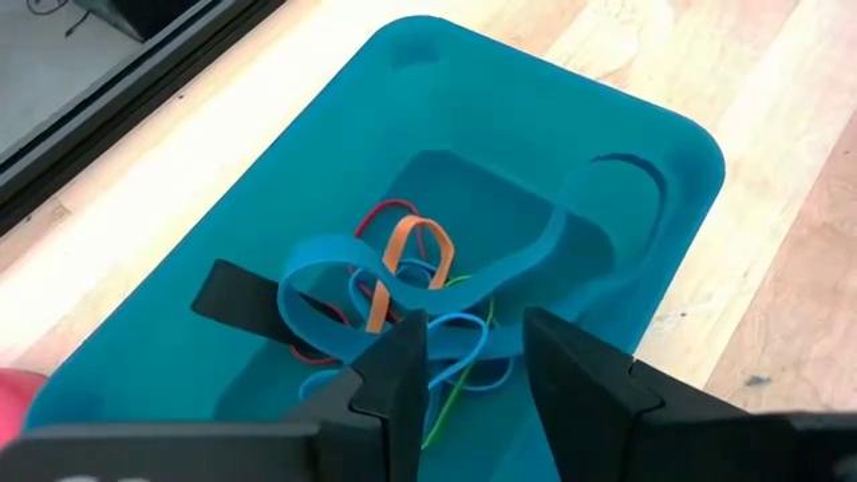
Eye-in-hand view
From fingertips to the bin at (401, 81), what's the distance?
(A) 11.2 cm
(B) 6.4 cm
(A) 11.2 cm

